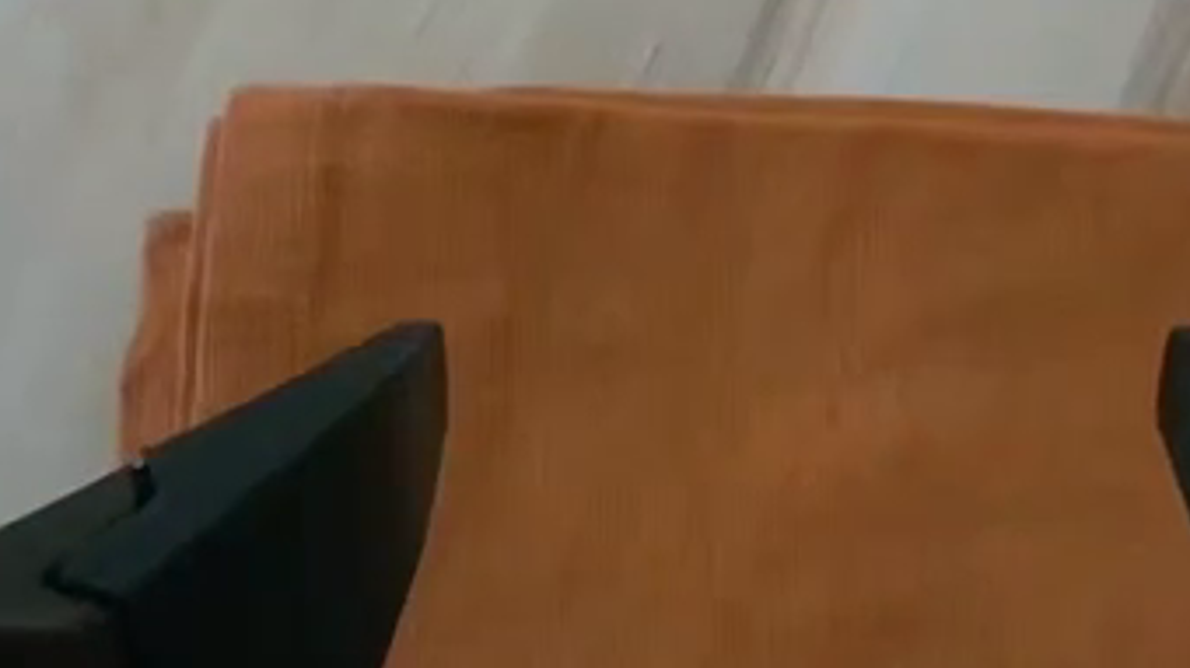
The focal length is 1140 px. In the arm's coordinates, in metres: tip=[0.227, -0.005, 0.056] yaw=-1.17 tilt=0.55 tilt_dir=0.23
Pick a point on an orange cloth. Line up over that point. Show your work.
Orange cloth: pixel (817, 561)
Where the gripper would land: (743, 380)
Offset right in the picture ≈ 0.010 m
Offset up in the picture ≈ -0.025 m
Picture right, in the arm's axes = (cos(yaw), sin(yaw)) = (cos(-1.17), sin(-1.17)) = (0.390, -0.921)
Picture up, in the arm's axes = (-sin(yaw), cos(yaw)) = (0.921, 0.390)
Move = offset right × picture right + offset up × picture up = 0.010 × (0.390, -0.921) + (-0.025) × (0.921, 0.390) = (-0.019, -0.019) m
New position = tip + move = (0.227, -0.005) + (-0.019, -0.019) = (0.208, -0.024) m
Distance to move = √((-0.019)² + (-0.019)²) = 0.027 m
Already lined up (within 0.02 m)? 0.027 ≥ 0.02, so no
